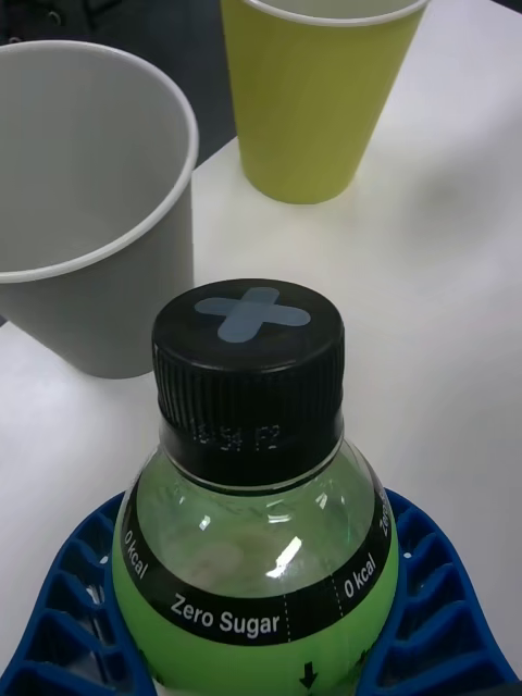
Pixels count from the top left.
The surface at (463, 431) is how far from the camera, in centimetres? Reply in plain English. It's 44.0 centimeters away.
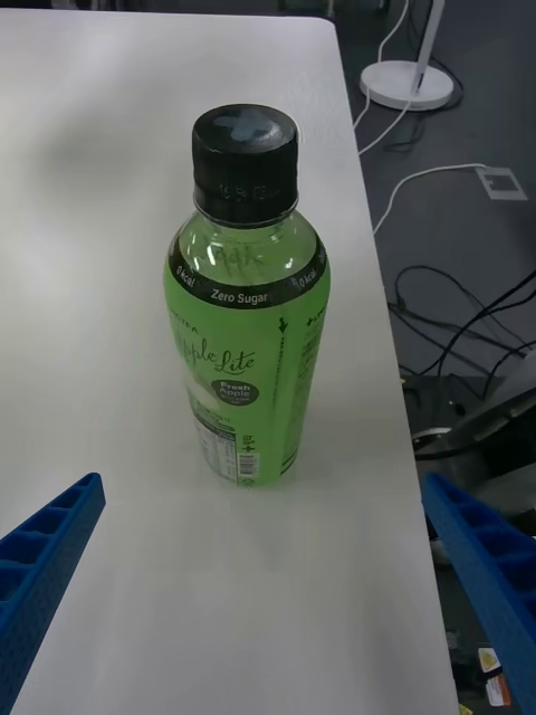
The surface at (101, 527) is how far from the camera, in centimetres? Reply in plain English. It's 25.8 centimeters away.
